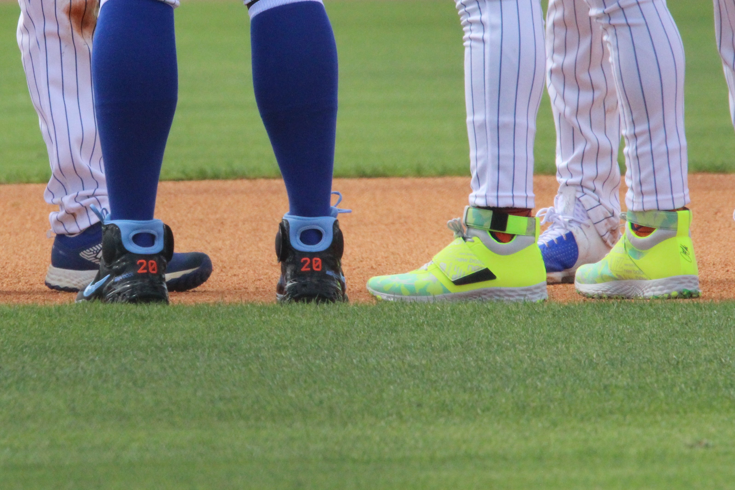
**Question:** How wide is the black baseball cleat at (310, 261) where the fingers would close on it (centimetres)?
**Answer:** 10.1

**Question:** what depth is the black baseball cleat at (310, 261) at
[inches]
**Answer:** 92.3

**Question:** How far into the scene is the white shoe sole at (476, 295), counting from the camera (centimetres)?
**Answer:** 239.8

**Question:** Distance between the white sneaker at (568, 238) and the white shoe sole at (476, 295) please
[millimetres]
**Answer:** 415

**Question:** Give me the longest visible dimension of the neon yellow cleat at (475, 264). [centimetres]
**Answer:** 29.4

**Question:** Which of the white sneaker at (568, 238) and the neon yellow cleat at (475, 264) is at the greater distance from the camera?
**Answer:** white sneaker

